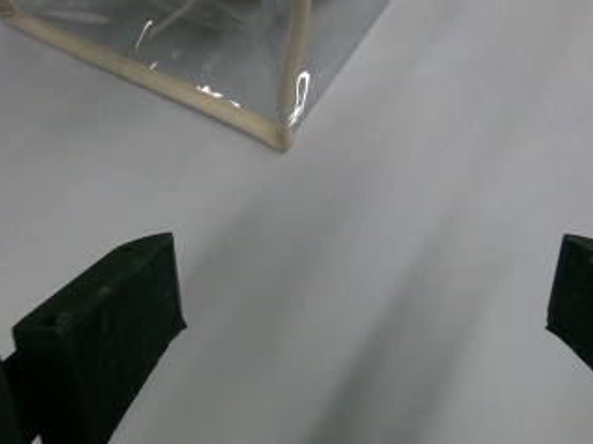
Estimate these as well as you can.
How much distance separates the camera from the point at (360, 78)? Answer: 23.8 cm
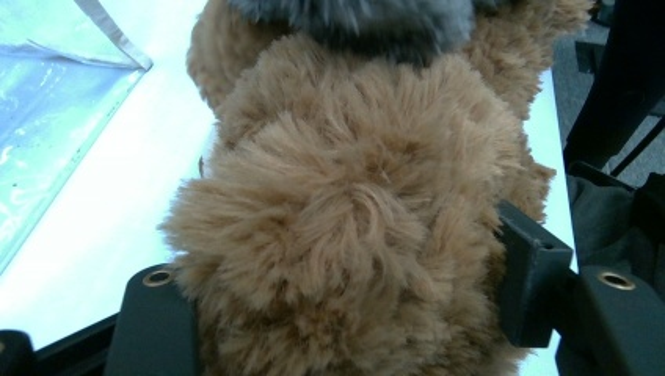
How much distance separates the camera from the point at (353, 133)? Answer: 6.5 cm
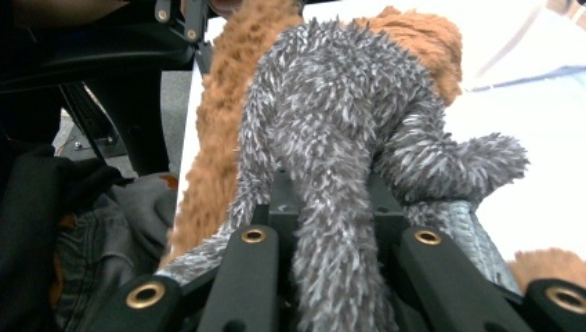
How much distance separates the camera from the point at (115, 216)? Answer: 30.9 cm
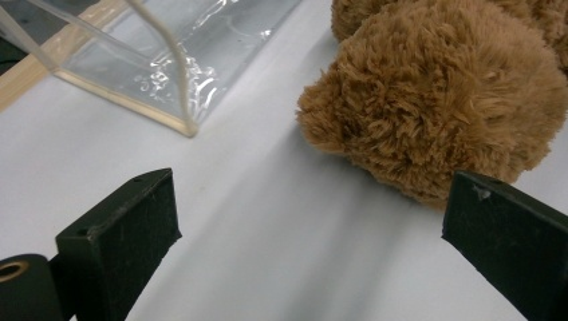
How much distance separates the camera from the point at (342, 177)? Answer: 24.4 cm
